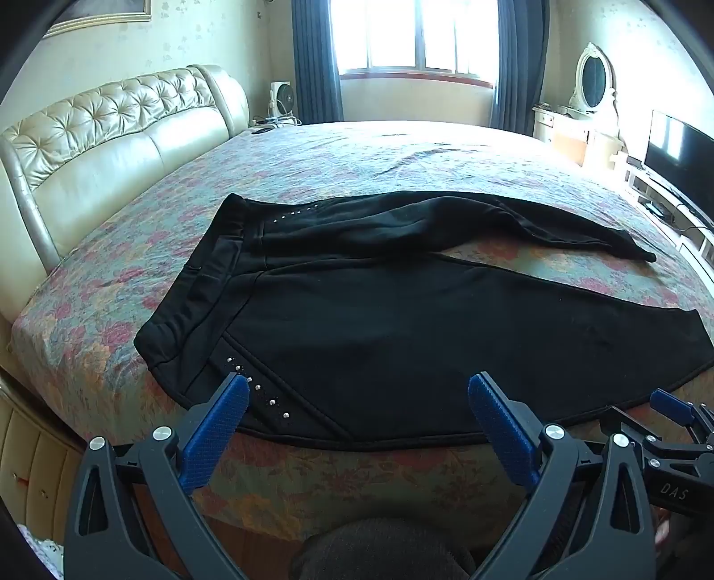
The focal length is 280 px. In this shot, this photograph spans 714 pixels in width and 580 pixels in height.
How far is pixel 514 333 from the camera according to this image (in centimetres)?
22.6

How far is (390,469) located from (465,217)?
336 mm

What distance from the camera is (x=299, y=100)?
237.0 cm

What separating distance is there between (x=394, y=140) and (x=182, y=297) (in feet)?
3.024

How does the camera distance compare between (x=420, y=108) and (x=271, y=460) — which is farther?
(x=420, y=108)

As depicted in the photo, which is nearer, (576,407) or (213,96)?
(576,407)

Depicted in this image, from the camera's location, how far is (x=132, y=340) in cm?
25.6

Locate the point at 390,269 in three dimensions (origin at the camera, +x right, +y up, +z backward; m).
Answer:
(0.036, 0.033, -0.301)

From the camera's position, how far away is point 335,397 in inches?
7.51

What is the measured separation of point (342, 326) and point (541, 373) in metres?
0.183

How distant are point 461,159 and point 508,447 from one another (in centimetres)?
83.8

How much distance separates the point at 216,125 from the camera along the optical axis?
1.142 metres

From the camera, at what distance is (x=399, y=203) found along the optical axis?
427 millimetres

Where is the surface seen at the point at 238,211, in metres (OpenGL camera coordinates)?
(-0.192, 0.140, -0.397)

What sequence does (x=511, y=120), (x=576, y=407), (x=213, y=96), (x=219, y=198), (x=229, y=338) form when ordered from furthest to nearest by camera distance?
(x=511, y=120) > (x=213, y=96) > (x=219, y=198) > (x=229, y=338) > (x=576, y=407)

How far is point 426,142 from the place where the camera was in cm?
86.9

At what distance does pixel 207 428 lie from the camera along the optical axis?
0.238 ft
